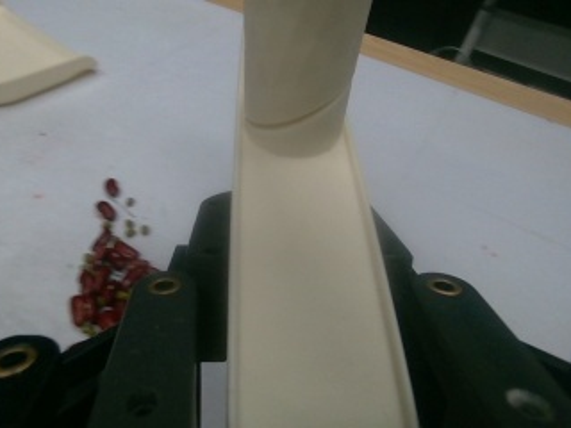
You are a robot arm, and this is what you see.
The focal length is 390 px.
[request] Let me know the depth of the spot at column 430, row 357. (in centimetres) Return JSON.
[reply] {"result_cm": 6.5}
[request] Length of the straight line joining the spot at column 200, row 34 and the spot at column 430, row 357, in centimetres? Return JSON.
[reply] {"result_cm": 39.8}
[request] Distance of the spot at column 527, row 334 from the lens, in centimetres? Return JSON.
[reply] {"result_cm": 20.8}
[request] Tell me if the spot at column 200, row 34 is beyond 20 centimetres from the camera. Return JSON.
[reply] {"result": true}
